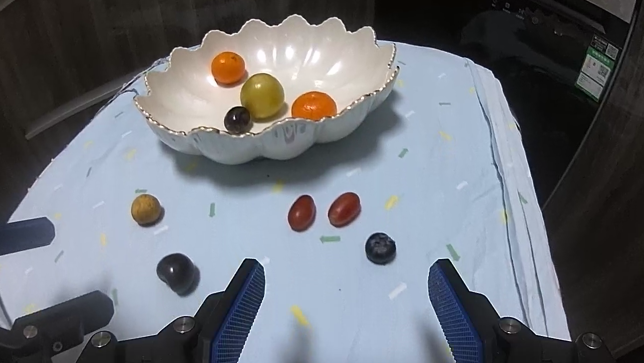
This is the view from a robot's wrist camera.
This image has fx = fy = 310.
After turning this image a quarter turn counterclockwise, is the green fruit @ 262,91 below or above the blueberry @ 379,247?
Below
To slide the blueberry horizontally in the image until it touches the green fruit @ 262,91, which way does the blueberry move, right or left?
Left
Pushing the scalloped white bowl @ 185,107 rightward: does that bring it nearer the image centre?
Yes
Which half of the picture (left or right) would you mask so that the part of the scalloped white bowl @ 185,107 stays visible?
Right
